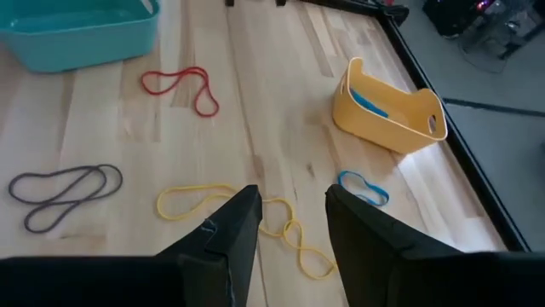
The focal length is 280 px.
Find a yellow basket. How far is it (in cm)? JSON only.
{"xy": [413, 109], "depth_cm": 43.3}
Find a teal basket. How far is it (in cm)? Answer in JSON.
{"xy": [63, 34], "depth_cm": 25.9}
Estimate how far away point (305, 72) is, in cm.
43.4
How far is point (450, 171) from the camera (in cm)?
42.7
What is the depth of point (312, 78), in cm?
43.2
